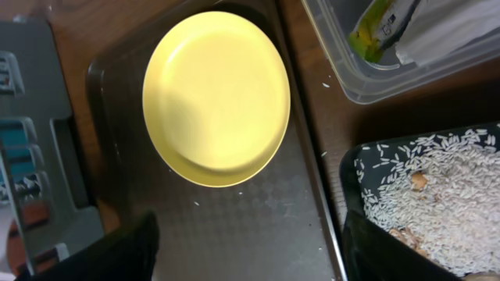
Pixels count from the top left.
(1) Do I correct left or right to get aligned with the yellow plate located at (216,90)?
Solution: Looks like left.
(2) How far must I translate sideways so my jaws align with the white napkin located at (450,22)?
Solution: Around 128 millimeters right.
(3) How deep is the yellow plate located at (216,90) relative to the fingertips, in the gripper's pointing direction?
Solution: Estimated 209 millimeters.
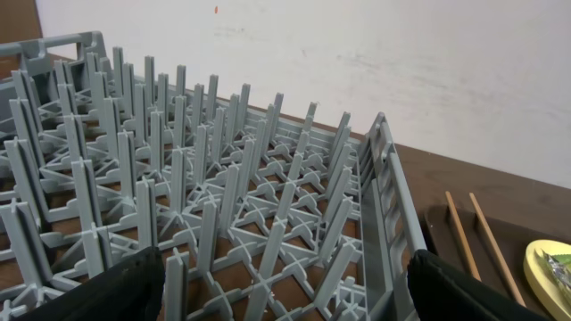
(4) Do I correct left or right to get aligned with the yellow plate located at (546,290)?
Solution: Looks like right.
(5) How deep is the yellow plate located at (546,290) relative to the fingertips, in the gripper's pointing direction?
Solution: Estimated 156 millimeters.
